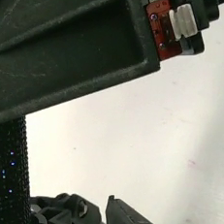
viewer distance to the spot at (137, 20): 11.5 cm.
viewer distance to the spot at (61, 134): 64.5 cm.
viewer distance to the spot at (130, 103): 63.6 cm.
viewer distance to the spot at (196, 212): 52.0 cm.
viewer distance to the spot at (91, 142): 62.0 cm.
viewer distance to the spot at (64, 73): 12.6 cm.
